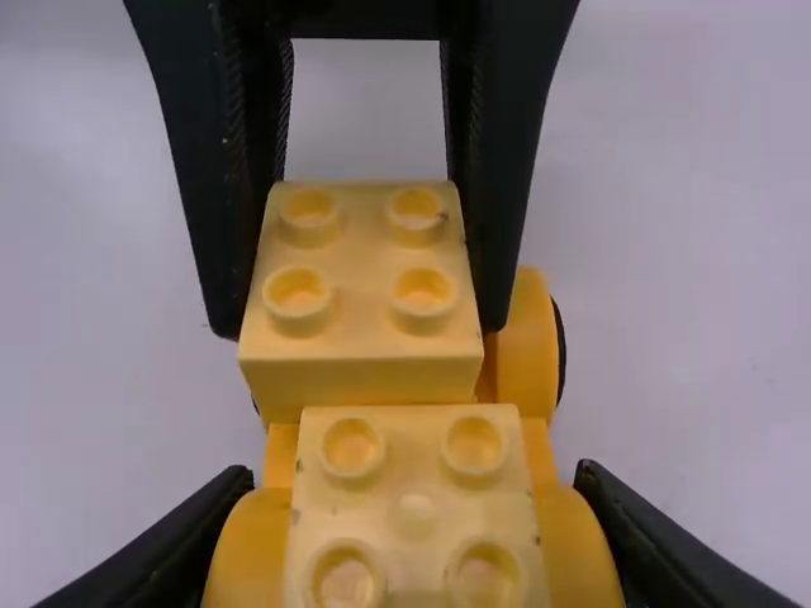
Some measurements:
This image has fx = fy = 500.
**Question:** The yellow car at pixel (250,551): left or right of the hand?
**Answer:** left

